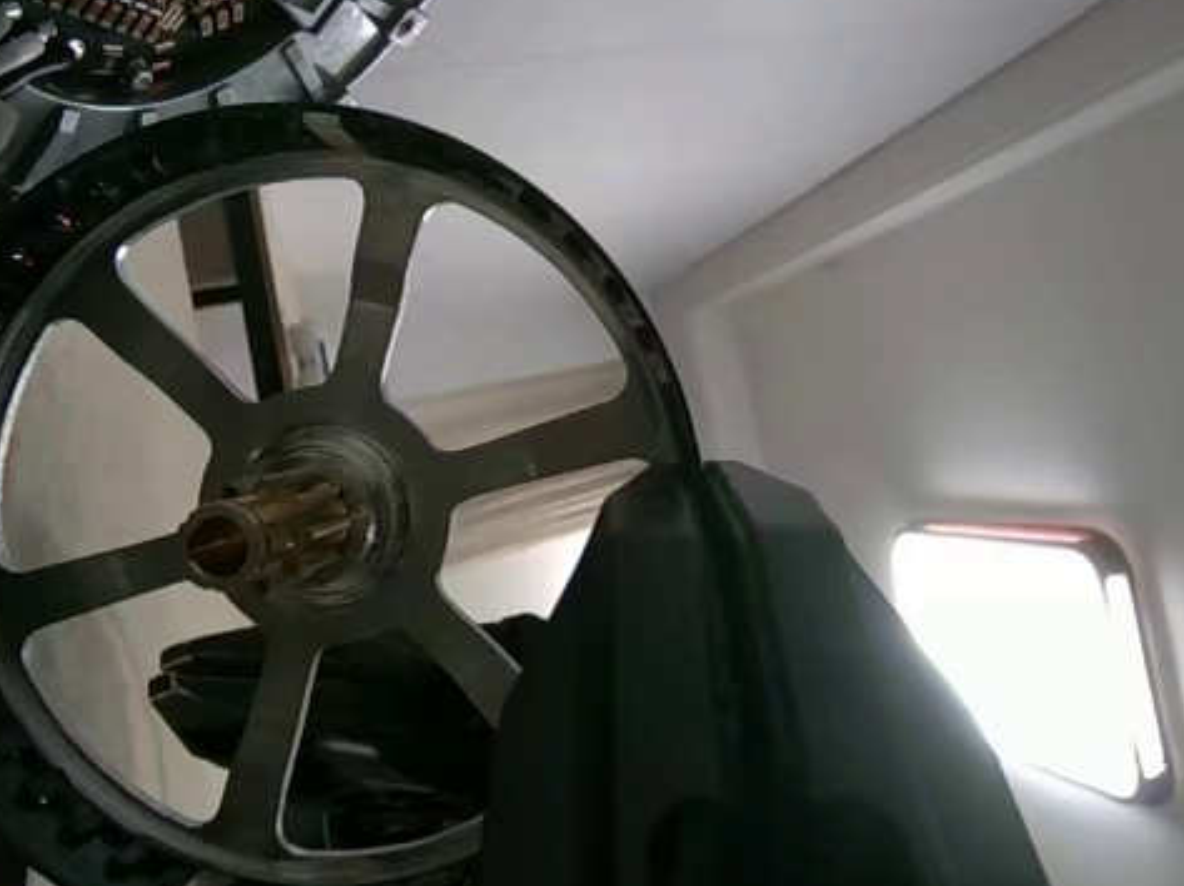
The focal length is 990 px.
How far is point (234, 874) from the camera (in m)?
0.112
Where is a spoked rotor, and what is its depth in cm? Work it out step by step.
Location: (316, 521)
Edge pixels: (60, 885), (437, 136)
Apparent size = √((437 − 60)² + (885 − 136)²) = 839 px
Physical size ≈ 9.3 cm
Depth = focal length × physical size ÷ apparent size = 990 × 9.3 ÷ 839 = 11.0 cm
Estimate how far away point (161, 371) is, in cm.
11.7
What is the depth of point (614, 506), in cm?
8.9
